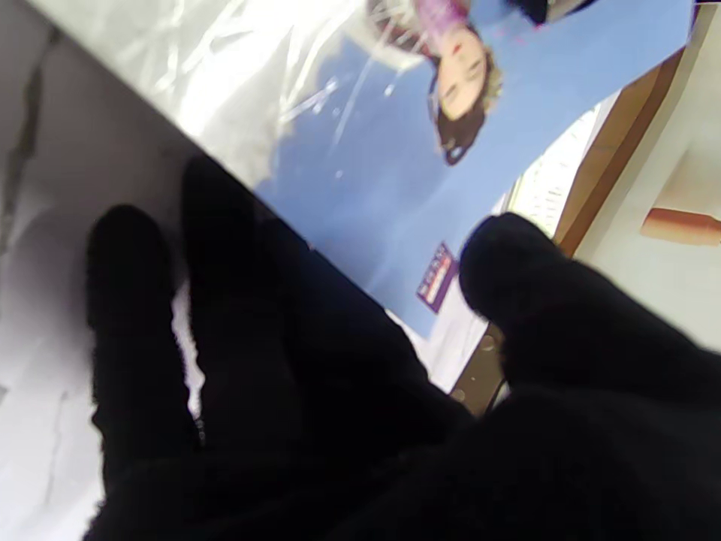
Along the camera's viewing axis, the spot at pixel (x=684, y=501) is 4.8 cm out.
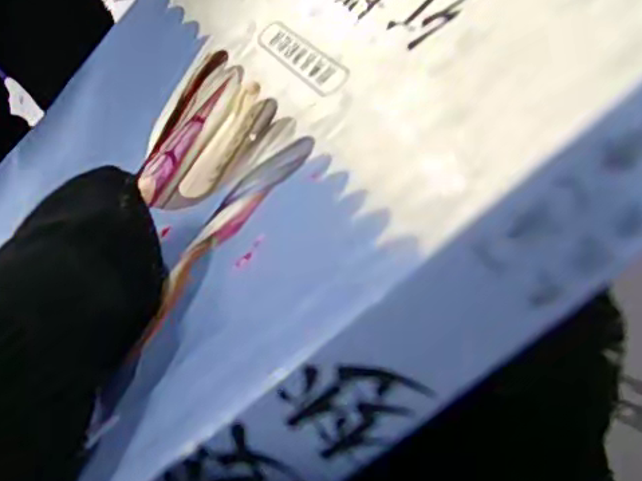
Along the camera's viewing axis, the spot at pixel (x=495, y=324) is 6.7 cm out.
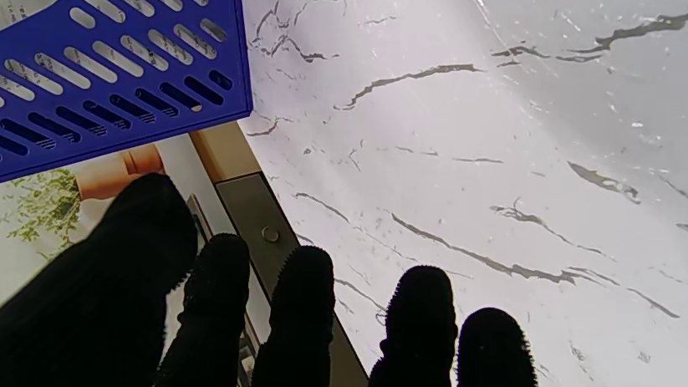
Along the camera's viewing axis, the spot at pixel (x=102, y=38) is 37.7 cm out.
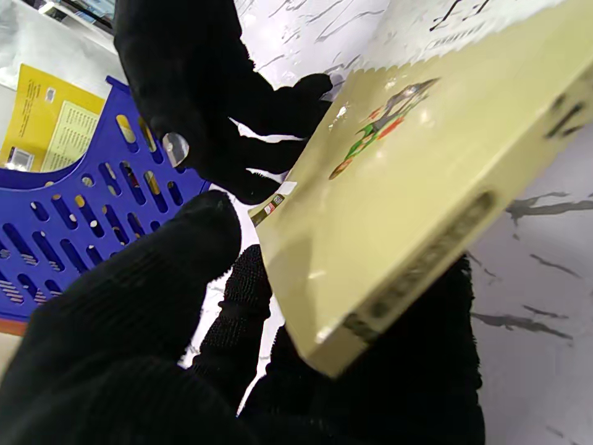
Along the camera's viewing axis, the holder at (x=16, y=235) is 29.9 cm out.
